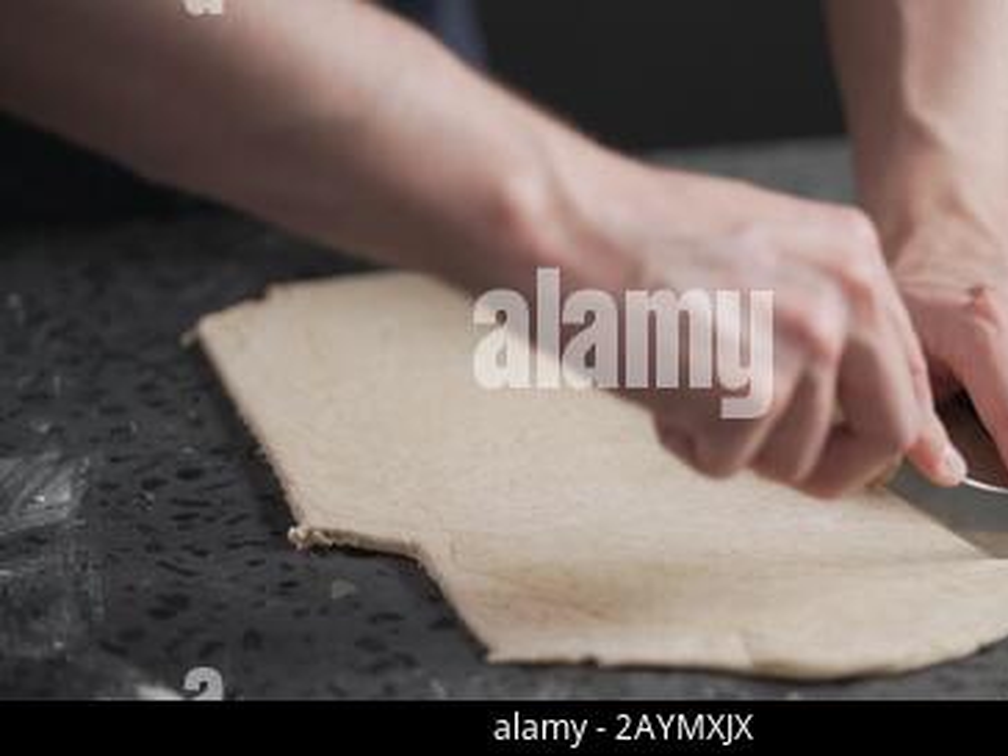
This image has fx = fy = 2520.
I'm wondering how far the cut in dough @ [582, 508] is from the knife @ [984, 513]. 16.1 cm.
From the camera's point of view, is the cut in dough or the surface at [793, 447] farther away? The cut in dough.
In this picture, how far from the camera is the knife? 96.3 cm.
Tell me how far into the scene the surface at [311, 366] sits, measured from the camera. 115.3 cm.
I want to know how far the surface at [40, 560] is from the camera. 98.9 cm.
